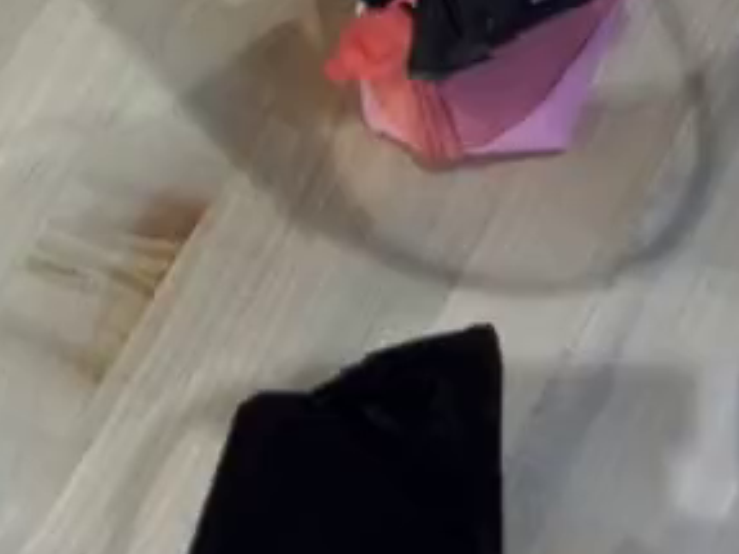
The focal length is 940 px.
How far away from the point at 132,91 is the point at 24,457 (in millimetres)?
134

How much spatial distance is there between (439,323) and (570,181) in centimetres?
7.2

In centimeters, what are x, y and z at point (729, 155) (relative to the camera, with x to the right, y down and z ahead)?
(13.6, -4.6, 33.9)

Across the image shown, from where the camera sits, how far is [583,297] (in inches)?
13.12

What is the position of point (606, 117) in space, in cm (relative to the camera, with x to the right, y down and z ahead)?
(8.9, -6.0, 34.4)

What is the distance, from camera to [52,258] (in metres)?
0.35

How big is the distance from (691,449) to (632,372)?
0.113ft

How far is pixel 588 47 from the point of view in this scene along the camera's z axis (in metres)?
0.32

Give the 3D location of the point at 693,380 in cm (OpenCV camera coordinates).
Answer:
(11.7, 3.7, 32.5)

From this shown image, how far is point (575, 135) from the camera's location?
1.128 ft

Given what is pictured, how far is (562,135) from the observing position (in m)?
0.32

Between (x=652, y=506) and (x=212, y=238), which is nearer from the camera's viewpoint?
(x=652, y=506)

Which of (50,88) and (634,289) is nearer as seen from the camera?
(634,289)

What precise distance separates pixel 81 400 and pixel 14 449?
0.088 ft

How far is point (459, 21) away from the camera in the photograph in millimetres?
233

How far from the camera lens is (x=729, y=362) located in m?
0.33

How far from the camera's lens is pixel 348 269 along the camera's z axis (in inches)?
13.42

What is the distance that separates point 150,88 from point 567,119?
0.501 ft

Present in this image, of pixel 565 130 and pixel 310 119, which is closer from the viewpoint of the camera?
pixel 565 130

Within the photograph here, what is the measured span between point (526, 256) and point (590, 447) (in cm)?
7.2

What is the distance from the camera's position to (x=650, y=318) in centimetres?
33.0
